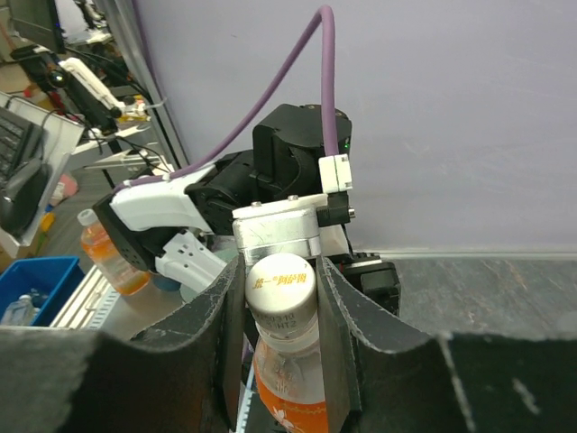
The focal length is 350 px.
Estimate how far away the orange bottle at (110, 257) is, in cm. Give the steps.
True size ≈ 19.5 cm
Opposite edges: (78, 220), (139, 290)
Apparent size = sqrt((139 - 78)^2 + (290 - 220)^2) = 93 px
Distance from the camera = focal length * true size / apparent size = 350 * 19.5 / 93 = 73.4 cm
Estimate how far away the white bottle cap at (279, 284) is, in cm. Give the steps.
True size ≈ 3.2 cm
Opposite edges: (278, 253), (283, 336)
Apparent size = sqrt((283 - 278)^2 + (336 - 253)^2) = 83 px
Distance from the camera = focal length * true size / apparent size = 350 * 3.2 / 83 = 13.5 cm
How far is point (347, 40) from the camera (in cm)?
52.9
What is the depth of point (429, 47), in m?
0.518
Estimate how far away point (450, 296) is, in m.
0.632
